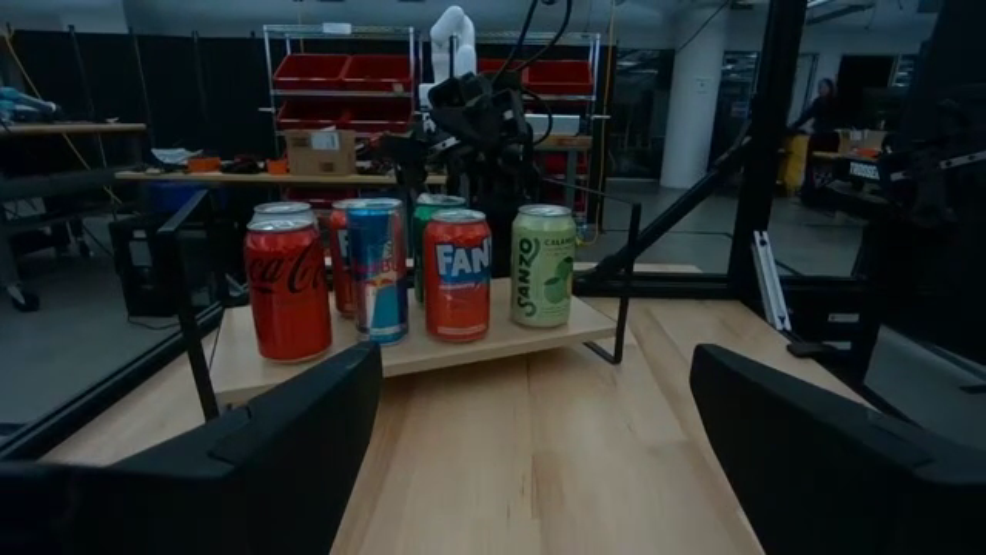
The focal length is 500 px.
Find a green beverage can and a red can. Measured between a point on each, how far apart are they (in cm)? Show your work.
Green beverage can: at (433, 202), depth ≈ 54.4 cm
Red can: at (456, 232), depth ≈ 46.2 cm
Offset in the image plane ≈ 5.1 cm
Depth offset = 54.4 − 46.2 = 8.2 cm
Straight-line distance = √(offset in the image plane² + depth offset²) = √(5.1² + 8.2²) = 9.7 cm
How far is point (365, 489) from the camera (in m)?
0.364
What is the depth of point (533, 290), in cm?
52.0
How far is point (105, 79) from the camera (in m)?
4.024
